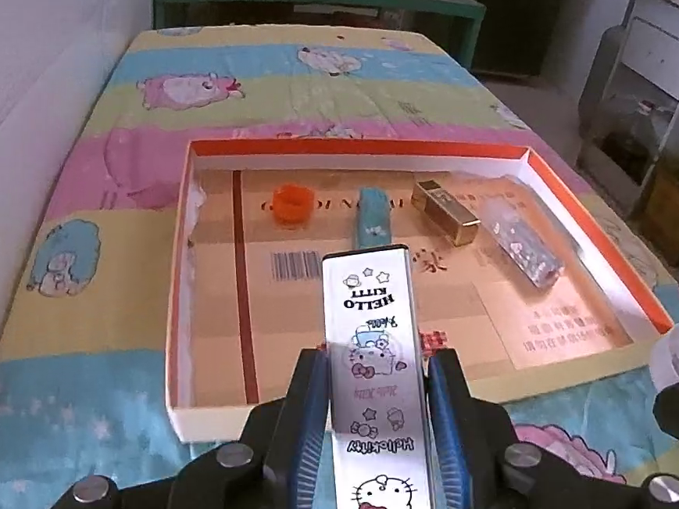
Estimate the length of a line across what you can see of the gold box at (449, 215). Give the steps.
Physical size ≈ 6.3 cm
Endpoints: (415, 182), (474, 239)
Apparent size = √((474 − 415)² + (239 − 182)²) = 82 px
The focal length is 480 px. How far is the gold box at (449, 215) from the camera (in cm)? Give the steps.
Distance = focal length × physical size ÷ apparent size = 480 × 6.3 ÷ 82 = 36.9 cm
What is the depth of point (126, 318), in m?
0.243
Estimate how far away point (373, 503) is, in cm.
10.2
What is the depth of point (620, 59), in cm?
139.0
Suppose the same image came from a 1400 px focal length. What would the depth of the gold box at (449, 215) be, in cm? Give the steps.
Distance = focal length × physical size ÷ apparent size = 1400 × 6.3 ÷ 82 = 107.6 cm
